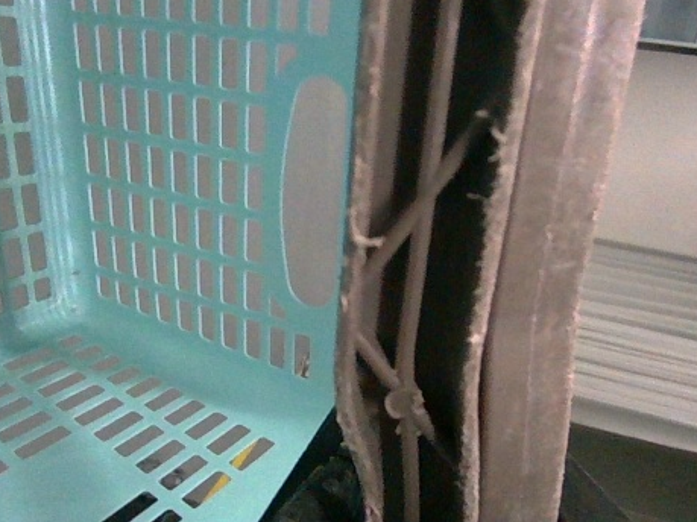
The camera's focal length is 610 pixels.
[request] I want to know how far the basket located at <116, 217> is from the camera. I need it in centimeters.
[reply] 34.2
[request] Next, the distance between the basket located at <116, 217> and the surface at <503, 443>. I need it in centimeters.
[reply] 31.2
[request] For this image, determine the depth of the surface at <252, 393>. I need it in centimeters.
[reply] 31.8
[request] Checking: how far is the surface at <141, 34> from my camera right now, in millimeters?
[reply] 296
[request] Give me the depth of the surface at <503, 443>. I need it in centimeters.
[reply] 7.1
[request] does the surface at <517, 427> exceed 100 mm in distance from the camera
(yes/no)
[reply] no
